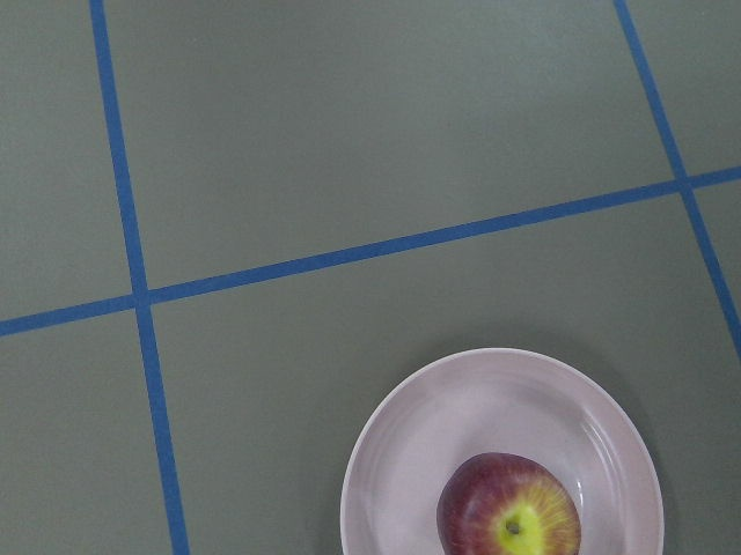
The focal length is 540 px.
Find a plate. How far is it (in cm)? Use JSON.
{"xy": [477, 401], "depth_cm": 36.3}
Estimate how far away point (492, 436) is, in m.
0.360
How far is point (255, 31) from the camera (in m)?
0.411
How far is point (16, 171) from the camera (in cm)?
37.9
